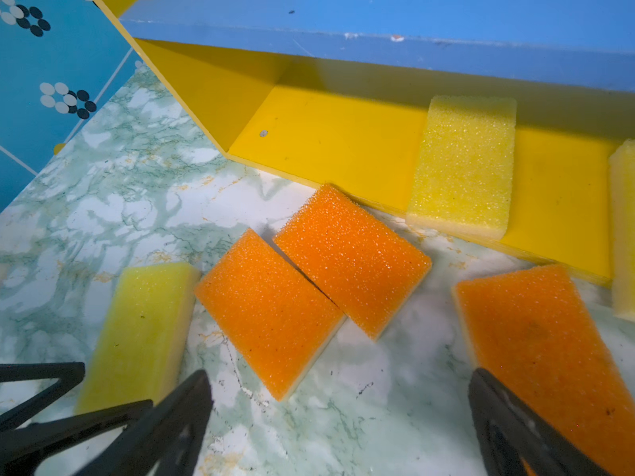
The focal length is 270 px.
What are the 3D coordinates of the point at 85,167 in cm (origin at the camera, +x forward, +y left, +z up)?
(39.3, 32.9, 9.4)

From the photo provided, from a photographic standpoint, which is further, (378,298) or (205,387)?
(378,298)

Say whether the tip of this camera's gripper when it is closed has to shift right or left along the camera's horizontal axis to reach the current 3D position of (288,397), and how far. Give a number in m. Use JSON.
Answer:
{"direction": "left", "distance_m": 0.025}

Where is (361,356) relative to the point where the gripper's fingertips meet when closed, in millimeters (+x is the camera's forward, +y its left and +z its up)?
(99, -28, -31)

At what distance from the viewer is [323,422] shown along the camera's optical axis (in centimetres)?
18.5

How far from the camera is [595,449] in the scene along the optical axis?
0.425ft

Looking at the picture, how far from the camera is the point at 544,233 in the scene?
7.31 inches

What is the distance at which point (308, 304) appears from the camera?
0.201m

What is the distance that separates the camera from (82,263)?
1.022 ft

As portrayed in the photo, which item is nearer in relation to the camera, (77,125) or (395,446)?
(395,446)

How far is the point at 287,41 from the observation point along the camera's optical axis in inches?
5.56

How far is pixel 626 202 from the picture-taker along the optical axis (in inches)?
6.50

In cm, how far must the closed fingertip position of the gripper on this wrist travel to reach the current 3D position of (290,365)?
10.0

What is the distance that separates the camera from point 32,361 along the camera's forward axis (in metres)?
0.274

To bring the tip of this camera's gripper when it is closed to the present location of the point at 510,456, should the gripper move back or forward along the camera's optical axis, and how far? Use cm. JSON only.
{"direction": "back", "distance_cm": 2.1}

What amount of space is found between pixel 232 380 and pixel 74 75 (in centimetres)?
57.7

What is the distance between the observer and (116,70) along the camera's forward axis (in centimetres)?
52.3

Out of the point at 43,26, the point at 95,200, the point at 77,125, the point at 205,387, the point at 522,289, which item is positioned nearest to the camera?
the point at 205,387

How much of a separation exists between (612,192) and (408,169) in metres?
0.144

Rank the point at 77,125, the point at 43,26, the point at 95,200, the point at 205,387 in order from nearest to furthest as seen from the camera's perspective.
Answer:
1. the point at 205,387
2. the point at 95,200
3. the point at 43,26
4. the point at 77,125

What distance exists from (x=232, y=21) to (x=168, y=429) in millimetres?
182

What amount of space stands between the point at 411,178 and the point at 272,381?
0.188 metres

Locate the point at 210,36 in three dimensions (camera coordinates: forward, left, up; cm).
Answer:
(16.7, 6.6, 11.7)

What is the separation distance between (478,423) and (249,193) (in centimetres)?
25.9

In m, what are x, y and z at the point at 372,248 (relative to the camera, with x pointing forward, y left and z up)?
(0.206, -0.044, -0.008)

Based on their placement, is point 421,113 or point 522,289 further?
point 421,113

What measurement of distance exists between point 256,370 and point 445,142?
0.220m
